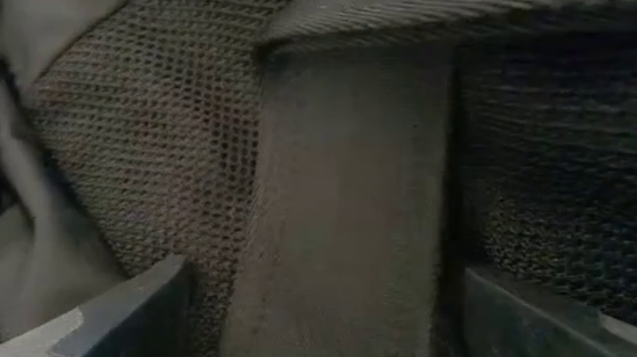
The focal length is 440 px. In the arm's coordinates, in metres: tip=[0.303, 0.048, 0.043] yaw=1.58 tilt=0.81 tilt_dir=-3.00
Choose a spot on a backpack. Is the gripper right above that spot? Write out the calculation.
Backpack: at (340, 230)
Spot straight below the gripper: (316, 283)
Error right in the image ~ 0.007 m
Error up in the image ~ 0.009 m
Image right, in the arm's axes = (cos(yaw), sin(yaw)) = (cos(1.58), sin(1.58)) = (-0.009, 1.000)
Image up, in the arm's axes = (-sin(yaw), cos(yaw)) = (-1.000, -0.009)
Move = error right * image right + error up * image up = 0.007 * (-0.009, 1.000) + 0.009 * (-1.000, -0.009) = (-0.009, 0.007) m
Goal = tip + move = (0.303, 0.048) + (-0.009, 0.007) = (0.294, 0.055) m
Distance to move = sqrt((-0.009)**2 + 0.007**2) = 0.011 m
Lined up (within 0.02 m)? 0.011 < 0.02, so yes
